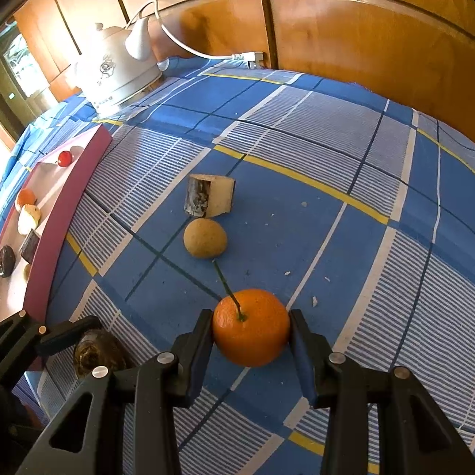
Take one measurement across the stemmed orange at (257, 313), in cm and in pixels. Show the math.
Physical size ≈ 3.6 cm
Endpoints: (213, 314), (288, 313)
Size in the image = √((288 - 213)² + (314 - 313)²) = 75 px
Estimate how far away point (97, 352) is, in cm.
10.6
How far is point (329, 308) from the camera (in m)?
0.127
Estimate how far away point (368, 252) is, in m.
0.137
